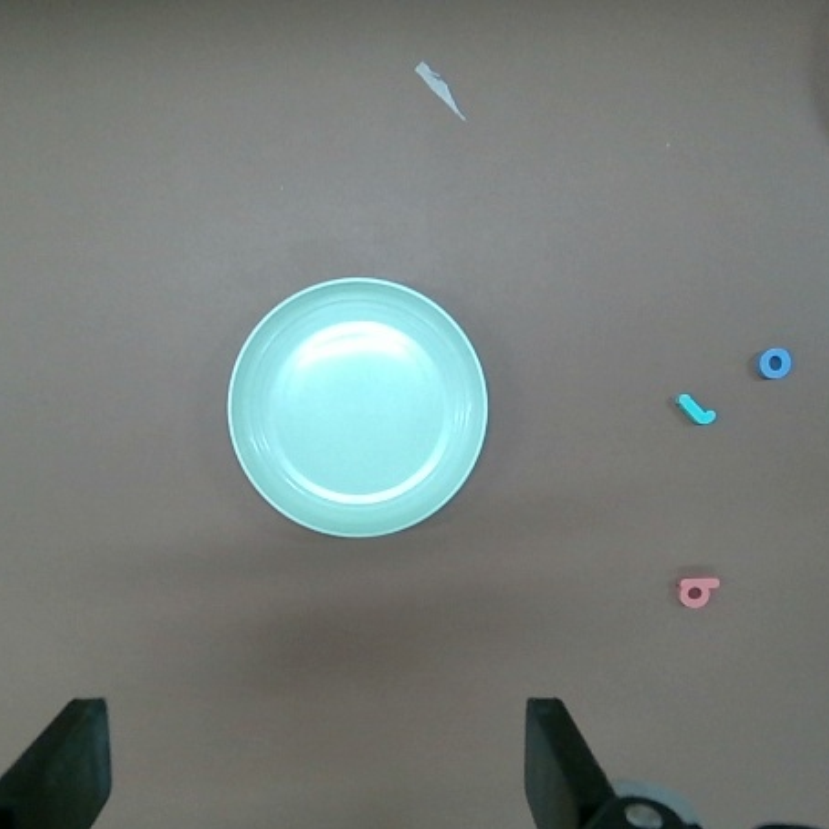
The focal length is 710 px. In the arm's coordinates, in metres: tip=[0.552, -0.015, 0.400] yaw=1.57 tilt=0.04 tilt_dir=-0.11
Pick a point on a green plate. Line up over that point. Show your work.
Green plate: at (355, 391)
Spot straight below the gripper: (353, 461)
Error right in the image ~ 0.004 m
Error up in the image ~ 0.055 m
Image right, in the arm's axes = (cos(yaw), sin(yaw)) = (cos(1.57), sin(1.57)) = (0.001, 1.000)
Image up, in the arm's axes = (-sin(yaw), cos(yaw)) = (-1.000, 0.001)
Move = error right * image right + error up * image up = 0.004 * (0.001, 1.000) + 0.055 * (-1.000, 0.001) = (-0.055, 0.004) m
Target = tip + move = (0.552, -0.015) + (-0.055, 0.004) = (0.497, -0.011) m
Length of the move = sqrt((-0.055)**2 + 0.004**2) = 0.055 m
Lined up to begin with (within 0.02 m)? 0.055 >= 0.02, so no
